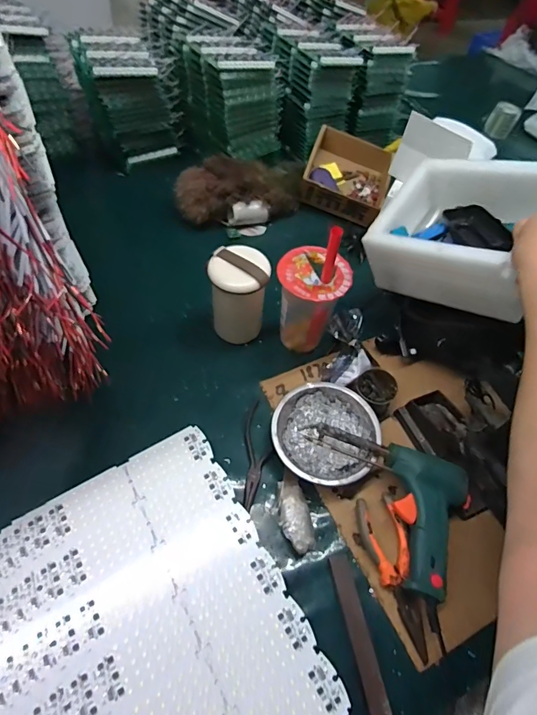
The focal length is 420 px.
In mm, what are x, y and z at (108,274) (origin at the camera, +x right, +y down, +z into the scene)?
(-341, -177, 889)

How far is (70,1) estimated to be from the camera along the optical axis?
5.760 ft

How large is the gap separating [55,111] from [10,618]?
2.499 ft

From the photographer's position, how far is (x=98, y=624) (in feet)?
1.24

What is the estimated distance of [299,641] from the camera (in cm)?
37.4

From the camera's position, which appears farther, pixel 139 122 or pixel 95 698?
pixel 139 122

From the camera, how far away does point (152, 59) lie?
26.87 inches

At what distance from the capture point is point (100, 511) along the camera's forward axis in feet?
1.41

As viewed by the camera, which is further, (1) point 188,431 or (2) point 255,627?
(1) point 188,431

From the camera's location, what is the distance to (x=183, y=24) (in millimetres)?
749

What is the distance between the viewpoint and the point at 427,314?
0.56 meters

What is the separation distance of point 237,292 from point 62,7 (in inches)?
80.32

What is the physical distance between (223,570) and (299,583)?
0.09 m

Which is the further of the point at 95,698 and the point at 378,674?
the point at 378,674

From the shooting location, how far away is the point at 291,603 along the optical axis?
390 millimetres

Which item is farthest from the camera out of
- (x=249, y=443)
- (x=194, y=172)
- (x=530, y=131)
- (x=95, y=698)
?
(x=530, y=131)

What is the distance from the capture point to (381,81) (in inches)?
31.80

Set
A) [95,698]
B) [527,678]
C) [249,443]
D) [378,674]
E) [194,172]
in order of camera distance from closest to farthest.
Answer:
1. [527,678]
2. [95,698]
3. [378,674]
4. [249,443]
5. [194,172]

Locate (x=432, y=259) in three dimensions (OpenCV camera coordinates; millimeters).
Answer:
(190, -114, 484)

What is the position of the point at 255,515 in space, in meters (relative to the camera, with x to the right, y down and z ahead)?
(-0.015, 0.180, 0.476)

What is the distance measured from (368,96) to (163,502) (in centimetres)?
82.0

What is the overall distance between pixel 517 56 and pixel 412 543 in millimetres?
1596

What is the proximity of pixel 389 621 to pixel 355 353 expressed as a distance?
0.30 metres
